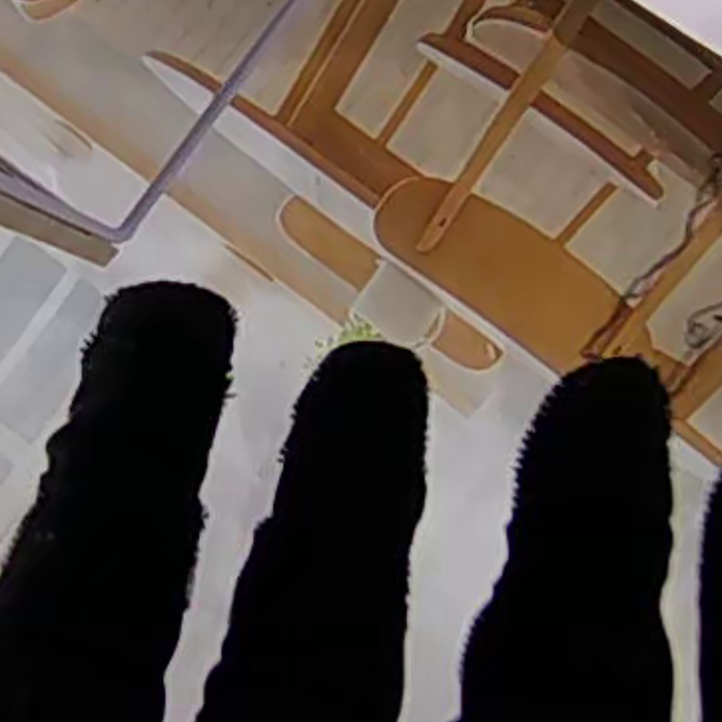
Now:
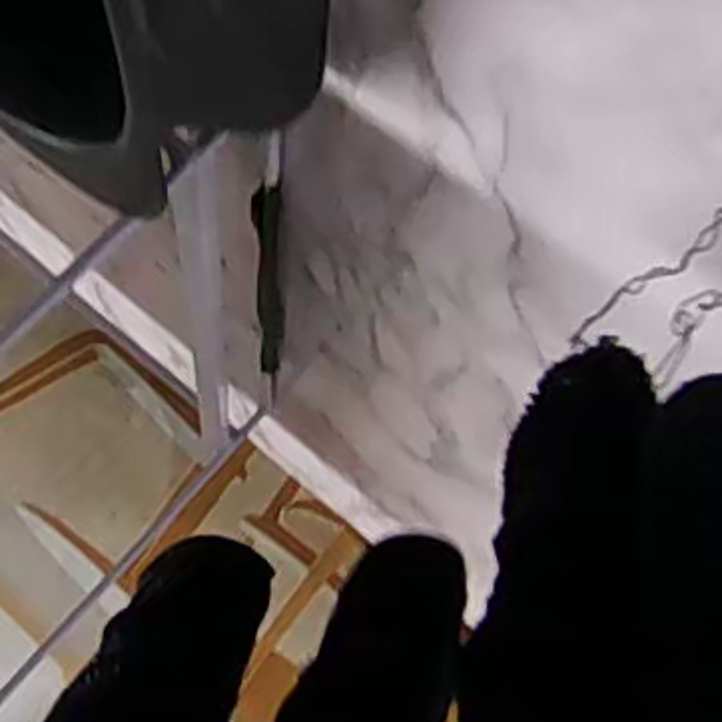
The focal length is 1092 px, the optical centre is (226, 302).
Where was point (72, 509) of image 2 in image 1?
[207, 52]
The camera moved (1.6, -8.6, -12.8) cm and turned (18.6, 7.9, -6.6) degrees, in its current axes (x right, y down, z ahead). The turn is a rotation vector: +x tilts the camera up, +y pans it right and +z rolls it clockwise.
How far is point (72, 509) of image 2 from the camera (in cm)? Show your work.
Same point in image 1: (207, 52)
Lens distortion: small
Without the rotation = (207, 52) rotated by (-18.6, -7.9, 6.6) degrees = (64, 401)
Parallax in y = 401 - 509 = -108 px
Pixels from centre = 401 - 302 = 99 px
Depth = (focal length · move down - pixels from centre · move ahead) / parallax = (1092 · (-8.6) - 99 · (-12.8)) / (-108) = (-9391.2 - (-1267.2)) / (-108) = -8124 / (-108) = 75.2 cm
